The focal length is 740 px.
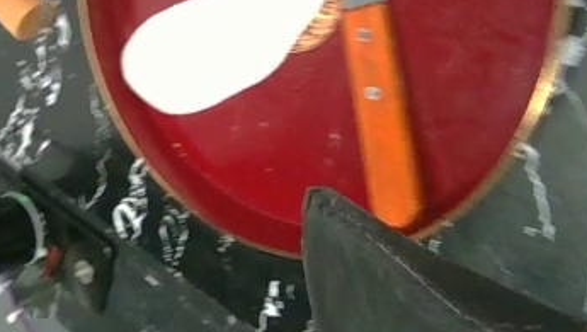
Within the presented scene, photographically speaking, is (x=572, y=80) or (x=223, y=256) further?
(x=223, y=256)

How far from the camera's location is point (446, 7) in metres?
0.378

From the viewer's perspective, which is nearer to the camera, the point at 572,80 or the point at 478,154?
the point at 572,80

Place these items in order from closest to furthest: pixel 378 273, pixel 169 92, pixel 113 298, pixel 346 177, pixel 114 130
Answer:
pixel 378 273 → pixel 346 177 → pixel 169 92 → pixel 114 130 → pixel 113 298

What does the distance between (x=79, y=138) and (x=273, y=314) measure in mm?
203

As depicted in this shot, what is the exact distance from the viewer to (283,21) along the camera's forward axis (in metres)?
0.428

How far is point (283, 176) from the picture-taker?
45.9 centimetres

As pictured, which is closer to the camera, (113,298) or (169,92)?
(169,92)

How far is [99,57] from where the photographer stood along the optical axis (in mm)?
488

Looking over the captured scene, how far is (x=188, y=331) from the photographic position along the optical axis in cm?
55.2

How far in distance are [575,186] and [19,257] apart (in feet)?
1.352

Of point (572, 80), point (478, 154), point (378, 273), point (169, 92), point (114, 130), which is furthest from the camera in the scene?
point (114, 130)

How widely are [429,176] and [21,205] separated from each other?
1.145 ft

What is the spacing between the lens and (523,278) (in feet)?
1.312

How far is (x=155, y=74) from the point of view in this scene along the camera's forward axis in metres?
0.479

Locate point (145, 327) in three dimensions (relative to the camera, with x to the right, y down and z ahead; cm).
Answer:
(-11.6, 12.6, 57.7)

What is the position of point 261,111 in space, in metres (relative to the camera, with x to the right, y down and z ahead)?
(-0.021, -0.033, 0.455)

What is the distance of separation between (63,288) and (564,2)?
45.7cm

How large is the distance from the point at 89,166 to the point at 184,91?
0.450ft

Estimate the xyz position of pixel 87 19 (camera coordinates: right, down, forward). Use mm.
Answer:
(-140, -100, 484)

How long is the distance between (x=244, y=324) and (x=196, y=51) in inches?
7.44

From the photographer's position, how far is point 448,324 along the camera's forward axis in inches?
3.46

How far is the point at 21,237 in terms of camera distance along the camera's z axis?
1.899ft
